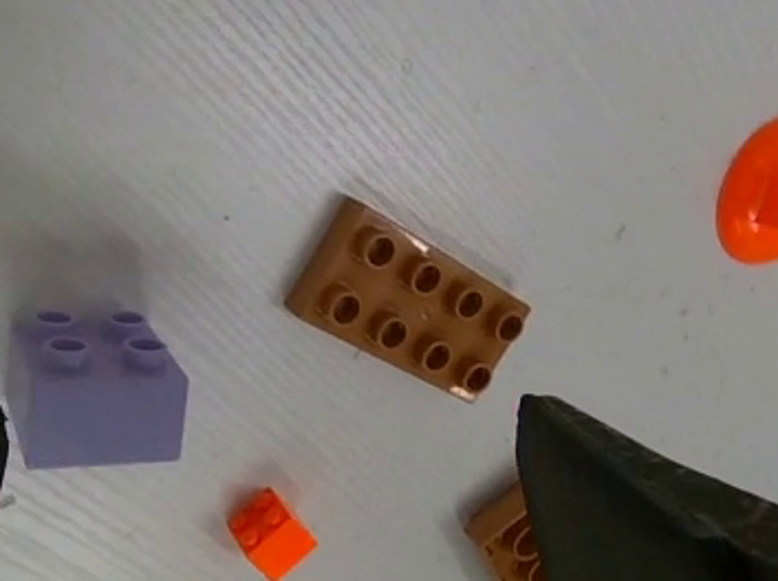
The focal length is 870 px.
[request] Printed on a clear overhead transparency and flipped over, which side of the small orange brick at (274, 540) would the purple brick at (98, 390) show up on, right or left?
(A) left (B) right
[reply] B
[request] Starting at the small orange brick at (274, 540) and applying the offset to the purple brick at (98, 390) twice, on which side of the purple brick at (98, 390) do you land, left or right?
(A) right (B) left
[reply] B
